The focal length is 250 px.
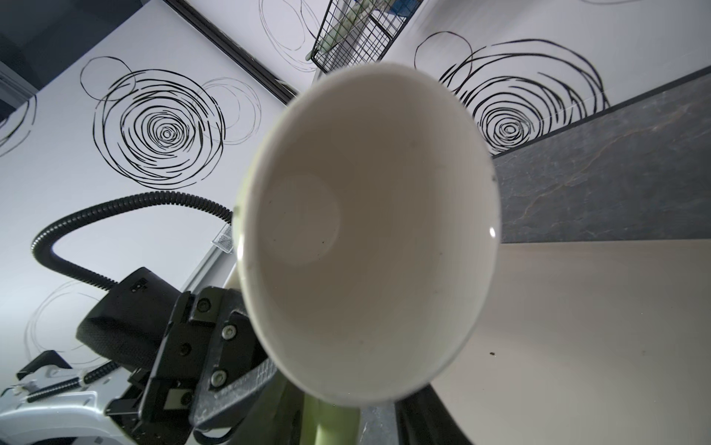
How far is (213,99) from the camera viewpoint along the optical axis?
2.466 feet

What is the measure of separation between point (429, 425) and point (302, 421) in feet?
0.122

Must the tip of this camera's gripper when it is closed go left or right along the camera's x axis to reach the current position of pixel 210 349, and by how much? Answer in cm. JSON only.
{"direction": "left", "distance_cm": 8.0}

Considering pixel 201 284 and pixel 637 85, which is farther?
pixel 201 284

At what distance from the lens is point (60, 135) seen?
619 millimetres

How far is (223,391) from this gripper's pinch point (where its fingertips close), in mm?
75

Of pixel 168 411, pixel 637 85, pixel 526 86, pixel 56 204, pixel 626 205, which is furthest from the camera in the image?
pixel 56 204

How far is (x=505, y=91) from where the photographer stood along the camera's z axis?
0.471 metres

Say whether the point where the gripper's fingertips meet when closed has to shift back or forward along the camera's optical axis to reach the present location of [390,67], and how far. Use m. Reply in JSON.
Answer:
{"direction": "back", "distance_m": 0.034}

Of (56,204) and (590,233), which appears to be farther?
(56,204)

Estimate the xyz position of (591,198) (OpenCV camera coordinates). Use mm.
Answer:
(307, -27, 311)

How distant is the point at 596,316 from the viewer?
239mm

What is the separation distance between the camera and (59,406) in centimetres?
25.2

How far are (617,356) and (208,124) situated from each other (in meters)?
0.917

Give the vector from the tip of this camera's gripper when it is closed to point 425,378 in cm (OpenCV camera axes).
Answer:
(2.0, -1.2, -2.9)

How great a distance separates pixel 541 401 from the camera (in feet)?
0.773

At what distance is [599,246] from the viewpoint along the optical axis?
27.0 centimetres

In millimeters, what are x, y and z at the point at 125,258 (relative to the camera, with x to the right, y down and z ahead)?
(-566, 87, 631)

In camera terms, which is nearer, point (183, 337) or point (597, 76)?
point (183, 337)

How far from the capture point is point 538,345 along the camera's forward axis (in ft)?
0.869

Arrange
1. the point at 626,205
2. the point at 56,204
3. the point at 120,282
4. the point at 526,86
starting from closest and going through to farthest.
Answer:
the point at 120,282 < the point at 626,205 < the point at 526,86 < the point at 56,204

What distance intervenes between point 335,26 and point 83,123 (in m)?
0.731

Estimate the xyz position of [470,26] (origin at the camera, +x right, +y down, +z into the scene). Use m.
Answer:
(0.209, -0.310, 0.424)

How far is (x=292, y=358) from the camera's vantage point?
61 millimetres

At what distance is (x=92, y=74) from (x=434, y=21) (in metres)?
0.858

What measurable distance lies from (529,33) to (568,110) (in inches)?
5.71

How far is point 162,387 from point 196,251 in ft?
2.077
